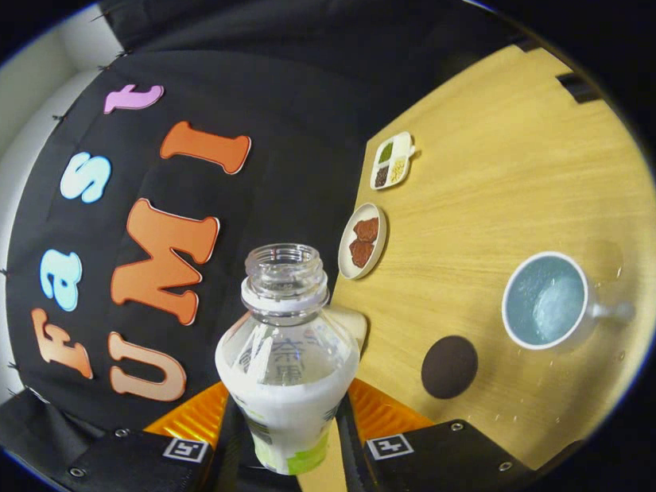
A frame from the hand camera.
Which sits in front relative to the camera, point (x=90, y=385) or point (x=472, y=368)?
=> point (x=472, y=368)
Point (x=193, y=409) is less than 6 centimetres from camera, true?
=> No
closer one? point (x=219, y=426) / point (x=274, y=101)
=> point (x=219, y=426)
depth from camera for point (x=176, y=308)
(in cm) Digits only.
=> 61.0
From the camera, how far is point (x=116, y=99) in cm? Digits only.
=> 59.5
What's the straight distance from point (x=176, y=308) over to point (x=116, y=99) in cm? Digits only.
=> 96.7
